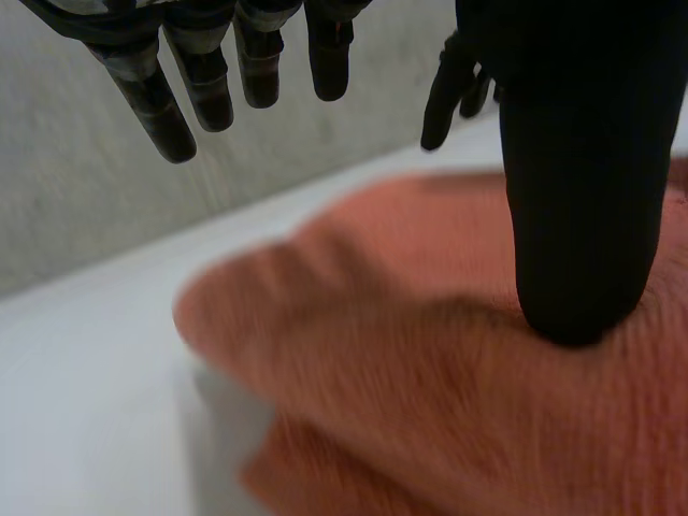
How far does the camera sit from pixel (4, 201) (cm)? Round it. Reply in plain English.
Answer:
From the lens, pixel (4, 201) is about 52 centimetres away.
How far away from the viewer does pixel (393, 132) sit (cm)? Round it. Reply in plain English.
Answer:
The range from the camera to pixel (393, 132) is 75 centimetres.
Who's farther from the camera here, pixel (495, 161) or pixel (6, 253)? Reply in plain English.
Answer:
Of pixel (495, 161) and pixel (6, 253), the camera is farther from pixel (495, 161).
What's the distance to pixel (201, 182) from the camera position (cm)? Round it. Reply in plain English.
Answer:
Judging by eye, pixel (201, 182) is 62 centimetres from the camera.
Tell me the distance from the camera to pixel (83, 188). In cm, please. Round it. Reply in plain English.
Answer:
Judging by eye, pixel (83, 188) is 56 centimetres from the camera.
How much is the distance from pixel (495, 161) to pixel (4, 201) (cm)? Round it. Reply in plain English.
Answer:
Pixel (495, 161) and pixel (4, 201) sit about 68 centimetres from each other.
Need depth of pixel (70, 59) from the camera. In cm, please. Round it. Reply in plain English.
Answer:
In this image, the depth of pixel (70, 59) is roughly 52 centimetres.
